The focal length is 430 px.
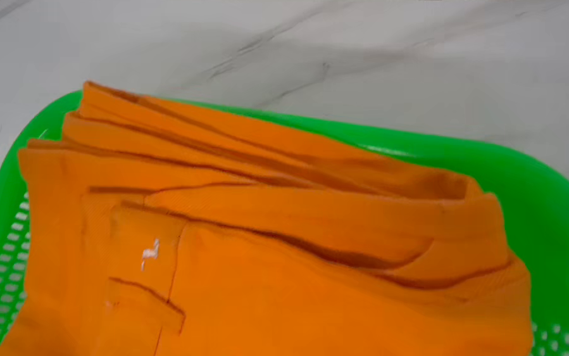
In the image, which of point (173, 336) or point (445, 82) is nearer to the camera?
point (173, 336)

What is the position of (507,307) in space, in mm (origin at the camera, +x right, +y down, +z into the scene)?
(94, 51, 178)

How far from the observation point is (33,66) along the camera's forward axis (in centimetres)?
49.4

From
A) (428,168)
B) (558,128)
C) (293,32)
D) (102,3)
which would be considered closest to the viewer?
(428,168)

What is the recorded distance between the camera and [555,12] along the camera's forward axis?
1.022 feet

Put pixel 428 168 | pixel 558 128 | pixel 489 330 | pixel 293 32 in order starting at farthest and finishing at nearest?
1. pixel 293 32
2. pixel 558 128
3. pixel 428 168
4. pixel 489 330

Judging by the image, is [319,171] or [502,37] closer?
[319,171]

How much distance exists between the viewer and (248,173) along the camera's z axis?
227 mm

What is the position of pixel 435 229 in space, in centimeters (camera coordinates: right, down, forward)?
(6.7, 2.1, 18.7)

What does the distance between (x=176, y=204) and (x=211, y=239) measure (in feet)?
0.09

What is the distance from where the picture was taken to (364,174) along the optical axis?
0.21 meters

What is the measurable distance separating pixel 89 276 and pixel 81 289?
1.1 centimetres

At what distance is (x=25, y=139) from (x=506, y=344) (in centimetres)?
30.9

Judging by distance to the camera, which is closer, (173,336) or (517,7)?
(173,336)

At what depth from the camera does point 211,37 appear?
1.370 ft

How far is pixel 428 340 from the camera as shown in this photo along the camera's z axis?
18.6cm

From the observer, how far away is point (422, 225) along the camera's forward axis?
0.19 meters

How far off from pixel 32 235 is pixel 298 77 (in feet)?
0.75

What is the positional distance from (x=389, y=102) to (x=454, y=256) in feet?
0.56

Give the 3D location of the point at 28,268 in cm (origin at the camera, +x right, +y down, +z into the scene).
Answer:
(-16.4, 5.4, 27.6)

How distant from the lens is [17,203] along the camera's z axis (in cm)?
29.8

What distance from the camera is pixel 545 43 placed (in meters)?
0.31

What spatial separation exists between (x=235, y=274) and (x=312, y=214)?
2.00 inches
